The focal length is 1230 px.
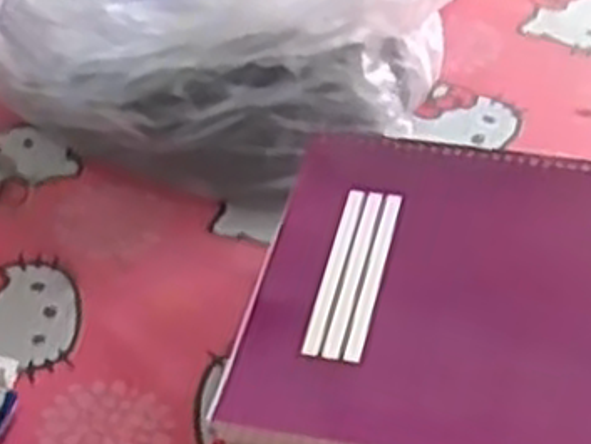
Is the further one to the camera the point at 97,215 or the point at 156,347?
the point at 97,215

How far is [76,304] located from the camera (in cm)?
67.3

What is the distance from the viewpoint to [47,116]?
751 mm

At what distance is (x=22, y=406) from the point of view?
61.5 centimetres

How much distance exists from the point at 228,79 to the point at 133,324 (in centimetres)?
16.3

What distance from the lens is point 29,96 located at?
756mm

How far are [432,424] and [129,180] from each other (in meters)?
0.298

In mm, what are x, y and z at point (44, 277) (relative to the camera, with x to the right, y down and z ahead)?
(-142, 31, 689)

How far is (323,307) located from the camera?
1.866 ft

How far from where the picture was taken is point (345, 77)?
2.392 feet

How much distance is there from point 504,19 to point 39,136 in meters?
0.327

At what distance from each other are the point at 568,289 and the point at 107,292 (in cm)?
25.2

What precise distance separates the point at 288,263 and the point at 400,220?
0.203ft

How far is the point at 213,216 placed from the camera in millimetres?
724

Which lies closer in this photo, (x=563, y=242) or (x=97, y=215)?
(x=563, y=242)

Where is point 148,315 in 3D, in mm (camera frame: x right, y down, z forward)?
(-80, 51, 664)

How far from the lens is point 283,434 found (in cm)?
52.3

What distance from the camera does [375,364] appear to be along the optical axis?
54.8 centimetres

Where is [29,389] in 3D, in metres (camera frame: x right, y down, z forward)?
(-0.137, 0.086, 0.625)

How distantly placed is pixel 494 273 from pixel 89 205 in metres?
0.268
